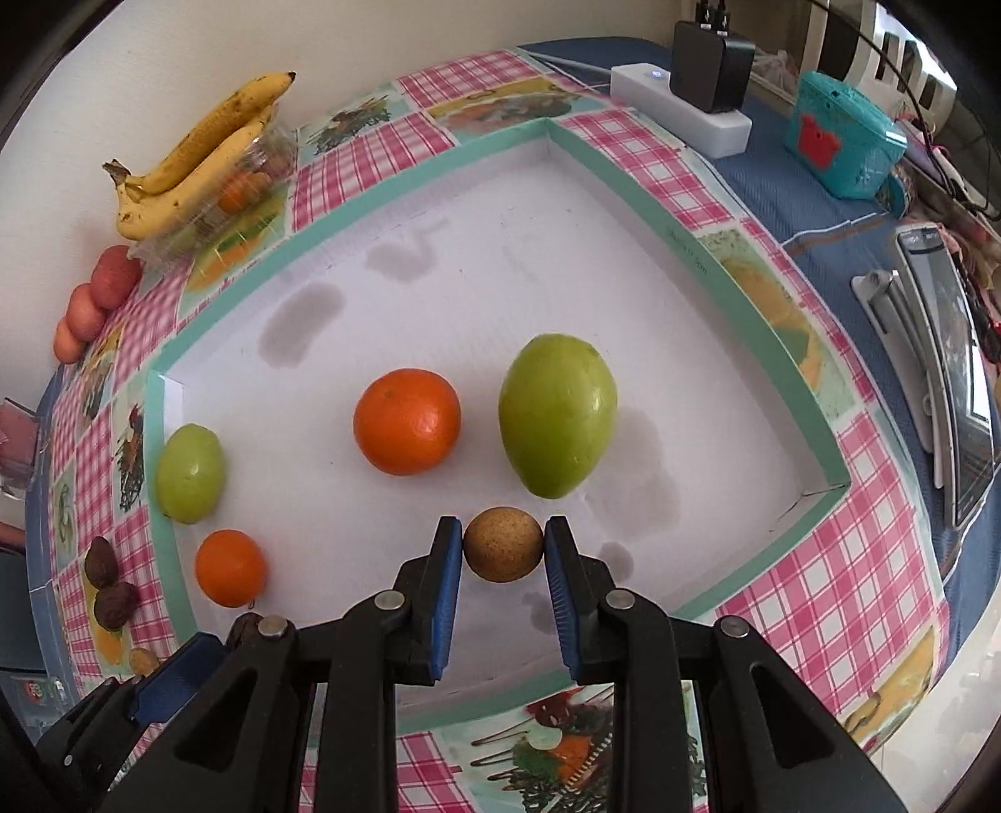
Operator: Verify: width of the green fruit located at [557, 404] > 8 cm? Yes or no?
Robot: No.
Operator: Need the green fruit located at [557, 404]'s length. (Unit: cm)
Robot: Roughly 5.2 cm.
Operator: I want to know how far the green fruit located at [557, 404] is from the camera. (Unit: cm)
Robot: Roughly 11.3 cm.
Operator: the depth at the small round brown fruit located at [502, 543], in cm?
Robot: Roughly 11.3 cm.
